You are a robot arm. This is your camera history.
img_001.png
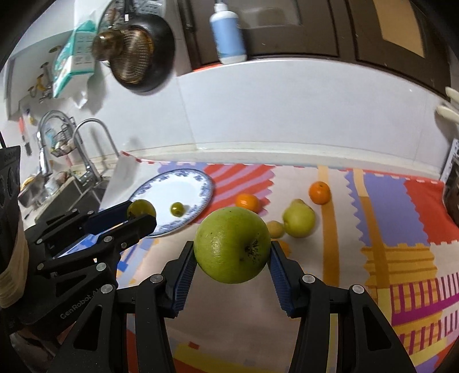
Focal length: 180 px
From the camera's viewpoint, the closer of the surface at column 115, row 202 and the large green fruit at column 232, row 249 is the large green fruit at column 232, row 249.
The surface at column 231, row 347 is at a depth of 14.8 centimeters.
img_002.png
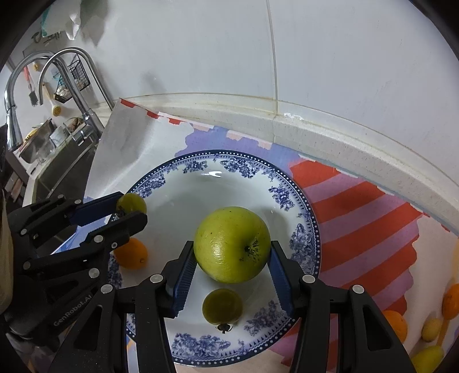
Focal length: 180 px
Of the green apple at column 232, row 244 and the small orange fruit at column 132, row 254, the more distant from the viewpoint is the small orange fruit.
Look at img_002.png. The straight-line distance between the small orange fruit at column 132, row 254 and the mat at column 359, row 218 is 21.2 centimeters.
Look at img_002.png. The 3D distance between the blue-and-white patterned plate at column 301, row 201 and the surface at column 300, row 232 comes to 2.9 centimeters.
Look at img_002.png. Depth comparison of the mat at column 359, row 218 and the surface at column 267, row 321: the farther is the mat at column 359, row 218.
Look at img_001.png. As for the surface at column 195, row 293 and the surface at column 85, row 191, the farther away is the surface at column 85, row 191.
